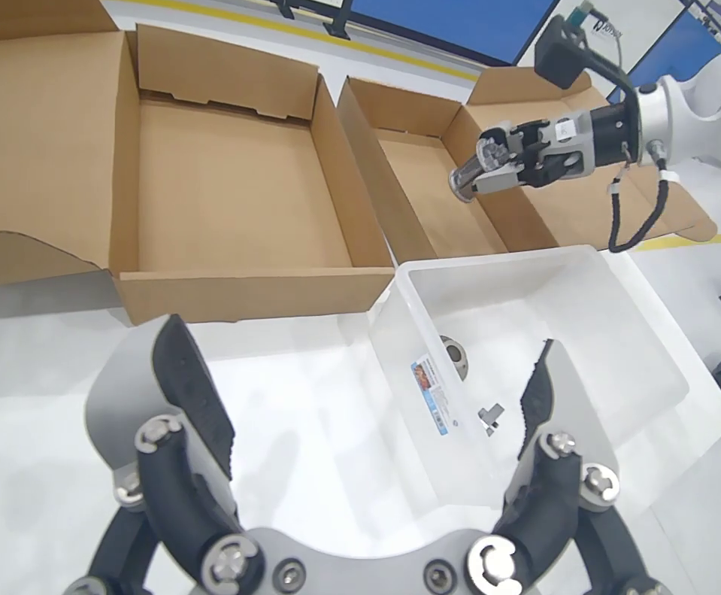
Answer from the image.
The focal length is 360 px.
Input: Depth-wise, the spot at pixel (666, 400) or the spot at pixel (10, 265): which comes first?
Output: It looks like the spot at pixel (10, 265) is nearer.
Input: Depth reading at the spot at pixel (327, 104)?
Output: About 0.450 meters from the camera.
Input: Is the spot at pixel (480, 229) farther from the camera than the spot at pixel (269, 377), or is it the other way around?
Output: That would be the spot at pixel (480, 229).
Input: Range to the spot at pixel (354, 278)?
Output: It's roughly 0.318 meters from the lens.
